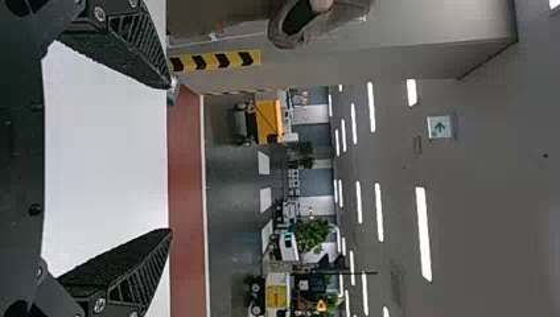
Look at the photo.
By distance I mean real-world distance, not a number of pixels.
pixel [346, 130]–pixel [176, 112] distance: 664 cm.
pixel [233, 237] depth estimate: 428 cm.
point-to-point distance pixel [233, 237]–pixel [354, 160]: 517 cm.
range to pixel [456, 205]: 308 cm.
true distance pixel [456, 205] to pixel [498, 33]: 176 cm.
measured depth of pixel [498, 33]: 208 cm.
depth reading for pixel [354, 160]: 845 cm.
